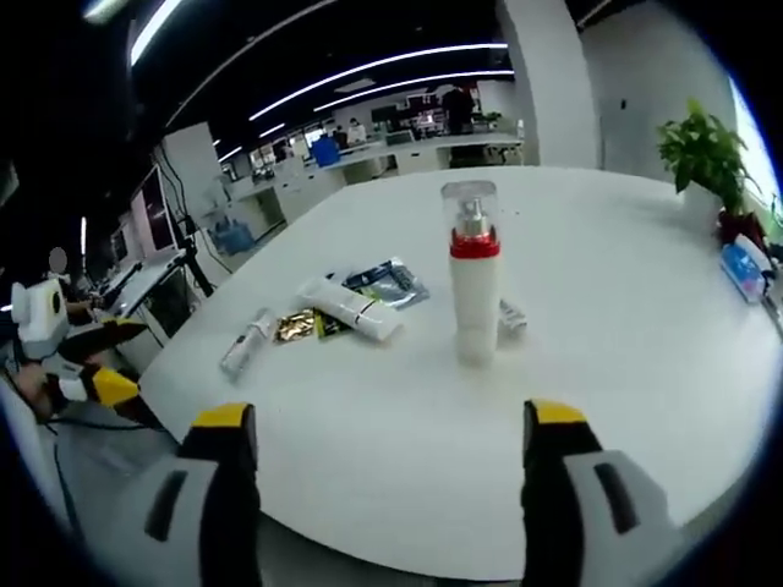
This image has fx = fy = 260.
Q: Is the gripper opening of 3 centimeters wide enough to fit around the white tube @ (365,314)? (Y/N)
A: N.
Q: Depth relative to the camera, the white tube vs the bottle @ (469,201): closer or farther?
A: Farther.
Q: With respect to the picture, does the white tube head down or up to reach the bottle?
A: Up.
